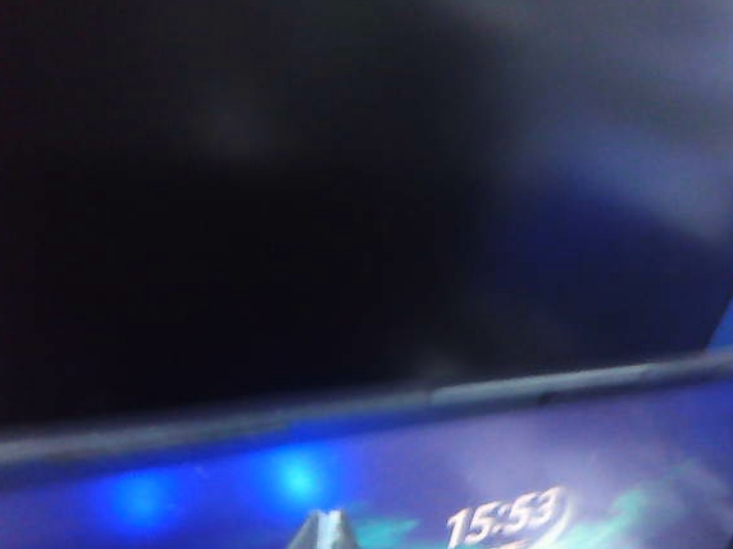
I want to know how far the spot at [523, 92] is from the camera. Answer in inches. approx. 10.0 inches
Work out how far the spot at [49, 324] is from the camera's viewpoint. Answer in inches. approx. 8.1 inches
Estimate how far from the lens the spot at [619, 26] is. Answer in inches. approx. 10.2 inches
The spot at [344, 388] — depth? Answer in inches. approx. 11.5 inches
